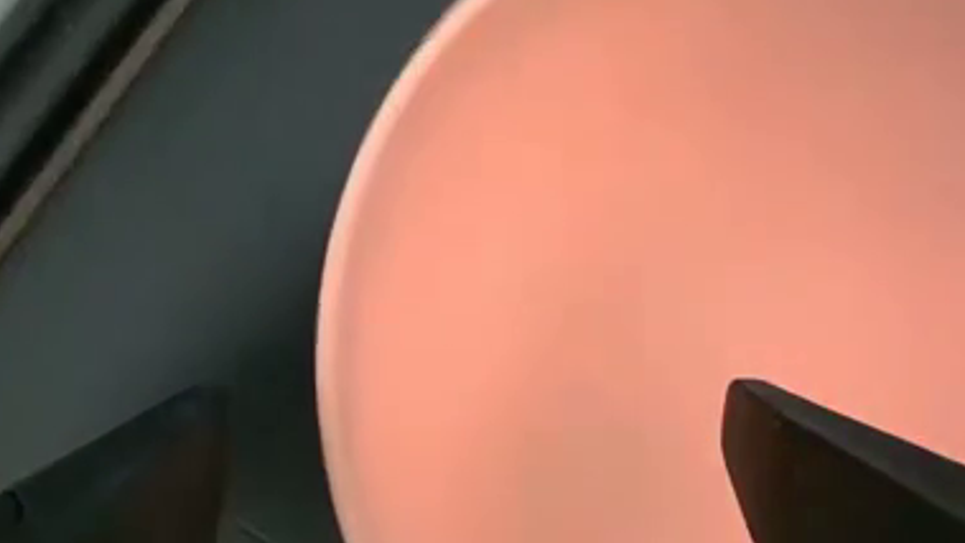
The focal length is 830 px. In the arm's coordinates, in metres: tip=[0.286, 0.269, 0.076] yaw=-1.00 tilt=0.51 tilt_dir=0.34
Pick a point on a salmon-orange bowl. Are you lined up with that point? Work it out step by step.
Salmon-orange bowl: pixel (788, 146)
Going straight down, the gripper lands at: (431, 417)
Offset right in the image ≈ 0.076 m
Offset up in the image ≈ 0.054 m
Image right, in the arm's axes = (cos(yaw), sin(yaw)) = (cos(-1.00), sin(-1.00)) = (0.540, -0.841)
Image up, in the arm's axes = (-sin(yaw), cos(yaw)) = (0.841, 0.540)
Move = offset right * image right + offset up * image up = 0.076 * (0.540, -0.841) + 0.054 * (0.841, 0.540) = (0.086, -0.035) m
Goal = tip + move = (0.286, 0.269) + (0.086, -0.035) = (0.372, 0.234) m
Length of the move = sqrt(0.086^2 + (-0.035)^2) = 0.093 m
Lined up (within 0.02 m)? 0.093 >= 0.02, so no
